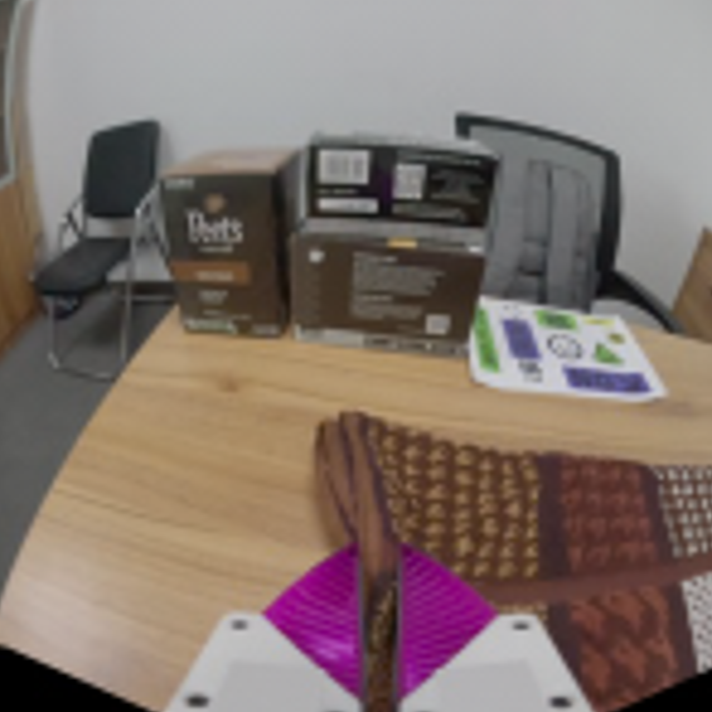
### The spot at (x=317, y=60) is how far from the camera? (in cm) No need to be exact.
115cm

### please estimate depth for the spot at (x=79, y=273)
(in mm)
1178mm

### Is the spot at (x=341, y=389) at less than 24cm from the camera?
no

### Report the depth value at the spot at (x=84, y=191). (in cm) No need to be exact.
136cm

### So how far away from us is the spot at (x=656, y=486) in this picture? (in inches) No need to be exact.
9in

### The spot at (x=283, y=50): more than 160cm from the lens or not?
no

